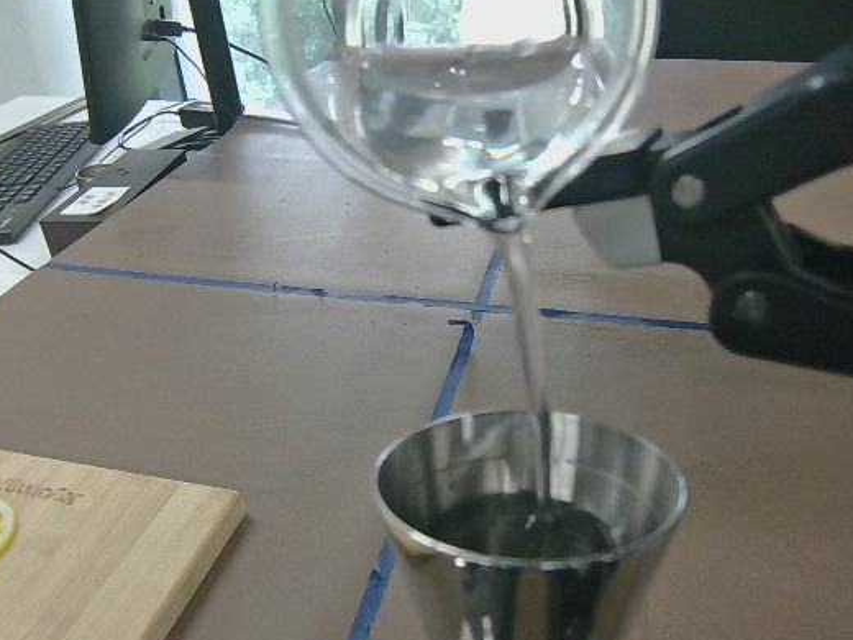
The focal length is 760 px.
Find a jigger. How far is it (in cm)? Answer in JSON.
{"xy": [522, 630], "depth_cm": 10.3}
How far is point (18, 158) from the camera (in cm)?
116.5
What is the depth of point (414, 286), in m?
0.639
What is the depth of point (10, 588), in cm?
36.5
